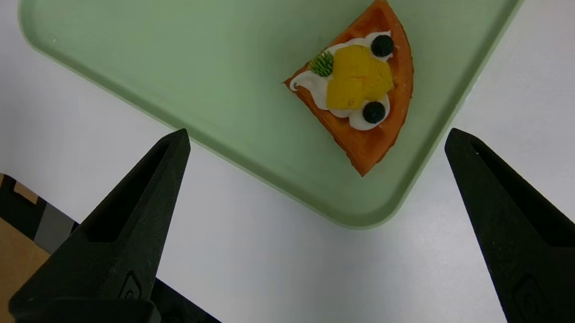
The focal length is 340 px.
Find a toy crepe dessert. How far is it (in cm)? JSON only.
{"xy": [352, 85], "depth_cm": 19.5}
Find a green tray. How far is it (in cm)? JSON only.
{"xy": [188, 36], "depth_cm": 28.0}
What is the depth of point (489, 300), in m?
0.242
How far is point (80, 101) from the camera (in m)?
0.319
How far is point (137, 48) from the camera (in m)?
0.294
